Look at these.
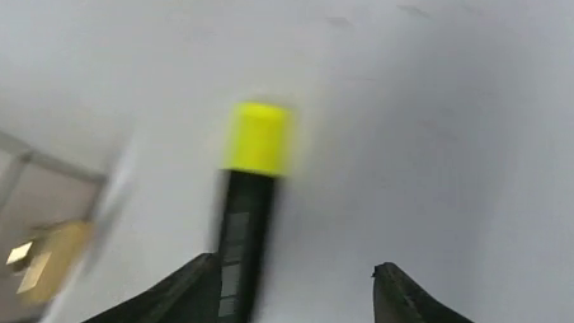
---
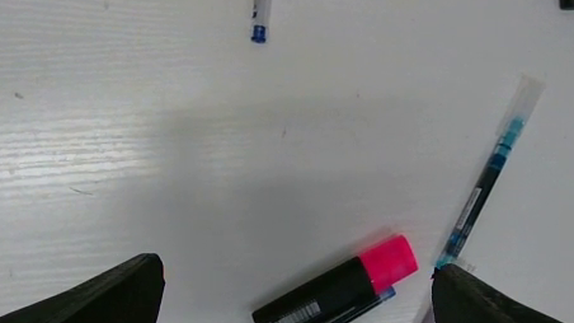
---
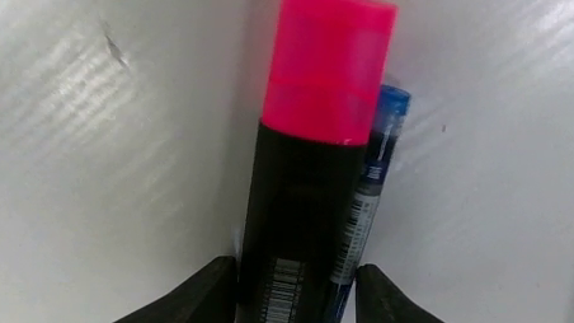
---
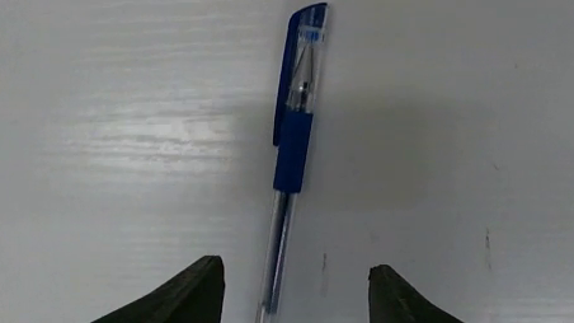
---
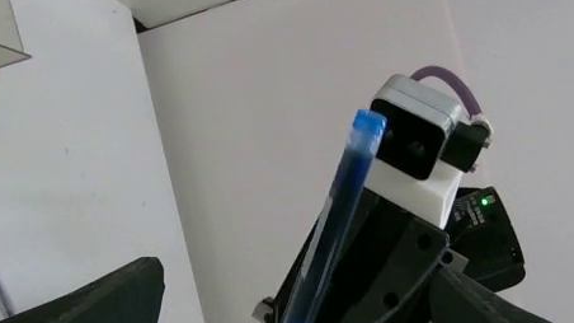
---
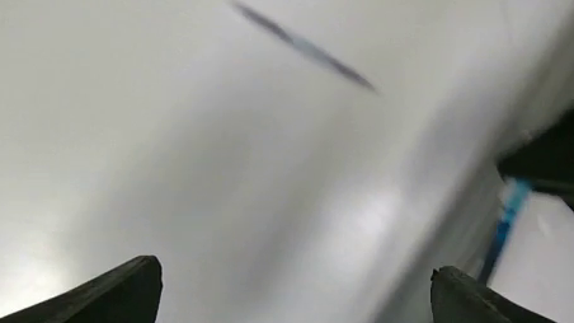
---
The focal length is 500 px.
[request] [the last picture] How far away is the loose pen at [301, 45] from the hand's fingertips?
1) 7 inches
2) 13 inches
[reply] 2) 13 inches
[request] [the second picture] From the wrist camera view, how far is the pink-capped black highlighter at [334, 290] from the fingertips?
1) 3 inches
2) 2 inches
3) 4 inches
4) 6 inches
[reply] 4) 6 inches
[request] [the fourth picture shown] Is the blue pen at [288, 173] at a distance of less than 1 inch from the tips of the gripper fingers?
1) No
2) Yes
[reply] 1) No
